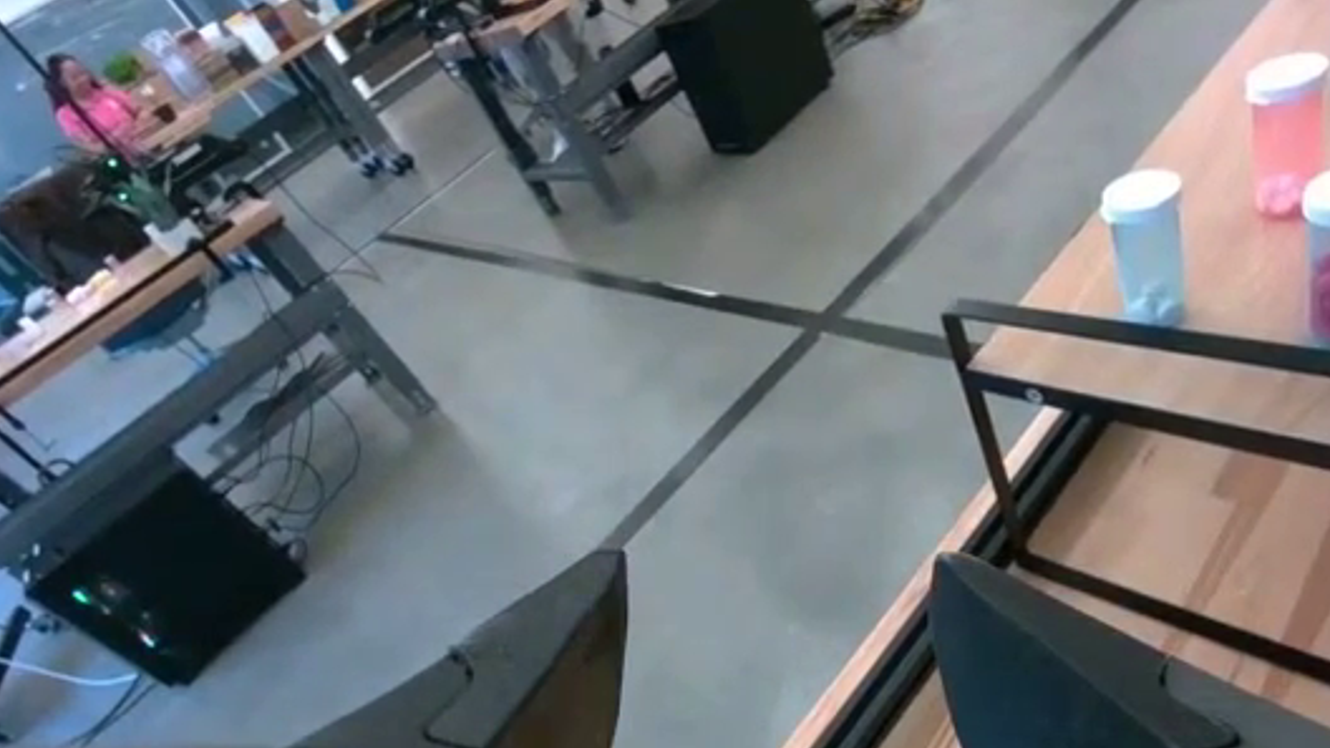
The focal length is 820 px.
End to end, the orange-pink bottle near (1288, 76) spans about 2.5 inches.
